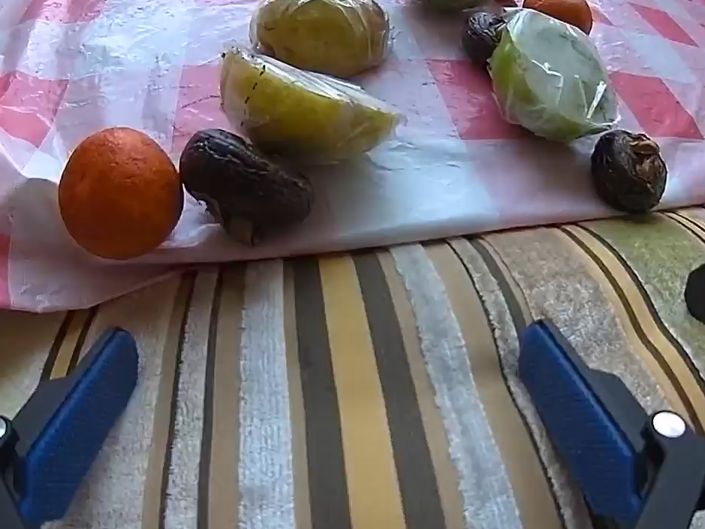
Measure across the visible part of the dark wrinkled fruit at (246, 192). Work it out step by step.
Actual size ~ 3.8 cm
Edge pixels: (182, 152), (294, 223)
Apparent size = sqrt((294 - 182)**2 + (223 - 152)**2) = 133 px
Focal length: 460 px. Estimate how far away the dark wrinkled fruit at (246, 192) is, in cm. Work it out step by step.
Depth = focal length * actual size / apparent size = 460 * 3.8 / 133 = 13.1 cm
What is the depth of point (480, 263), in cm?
13.6
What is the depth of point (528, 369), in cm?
10.1
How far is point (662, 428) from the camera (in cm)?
5.8
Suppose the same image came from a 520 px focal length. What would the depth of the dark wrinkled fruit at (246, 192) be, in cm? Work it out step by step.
Depth = focal length * actual size / apparent size = 520 * 3.8 / 133 = 14.9 cm
